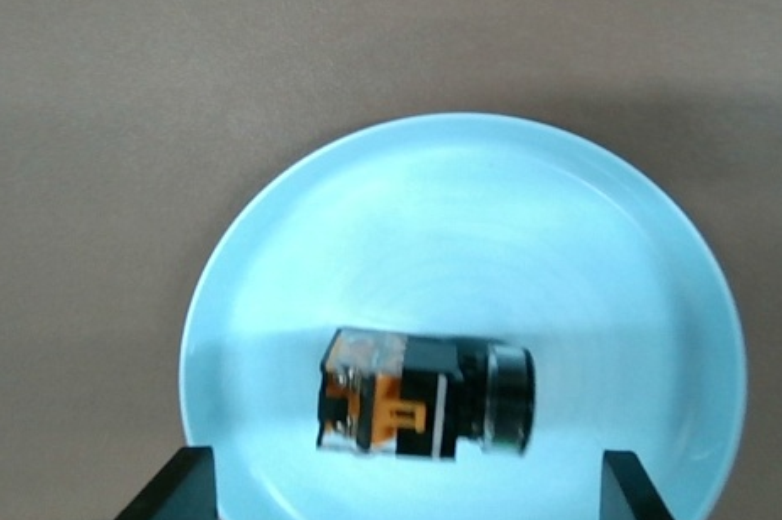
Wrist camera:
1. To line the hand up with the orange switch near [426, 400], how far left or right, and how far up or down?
0.3 cm right and 1.0 cm up
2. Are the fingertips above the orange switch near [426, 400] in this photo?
no
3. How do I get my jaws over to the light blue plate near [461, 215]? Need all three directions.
1.4 cm right, 6.5 cm up and 5.7 cm forward
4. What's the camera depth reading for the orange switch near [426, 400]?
19.8 cm
